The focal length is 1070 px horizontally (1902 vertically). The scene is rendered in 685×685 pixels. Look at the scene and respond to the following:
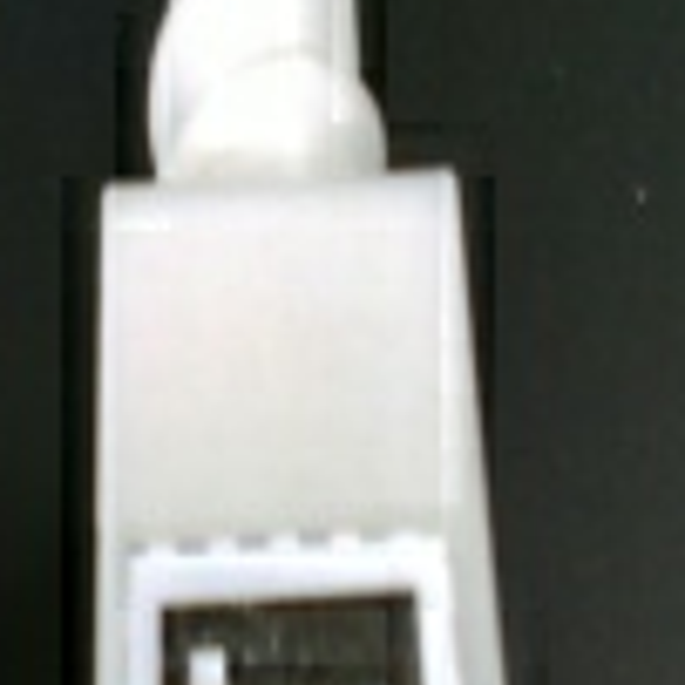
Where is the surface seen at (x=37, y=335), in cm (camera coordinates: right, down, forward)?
(-3.5, -0.1, 11.9)

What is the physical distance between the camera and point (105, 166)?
0.127 metres

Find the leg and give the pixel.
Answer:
(281,491)

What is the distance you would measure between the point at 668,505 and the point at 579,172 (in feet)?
0.084

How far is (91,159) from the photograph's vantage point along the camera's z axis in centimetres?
12.8

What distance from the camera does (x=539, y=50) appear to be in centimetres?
13.7

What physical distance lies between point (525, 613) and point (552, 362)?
18 mm

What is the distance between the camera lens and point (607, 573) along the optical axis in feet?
0.381

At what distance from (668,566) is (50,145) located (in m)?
0.075

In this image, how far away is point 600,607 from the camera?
0.115 m

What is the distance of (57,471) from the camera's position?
4.50 inches

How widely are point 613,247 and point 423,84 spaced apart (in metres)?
0.025

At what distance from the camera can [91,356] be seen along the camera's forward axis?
0.119 m

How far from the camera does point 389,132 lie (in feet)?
0.432

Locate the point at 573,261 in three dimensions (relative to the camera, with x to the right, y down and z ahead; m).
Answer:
(0.026, -0.005, 0.128)
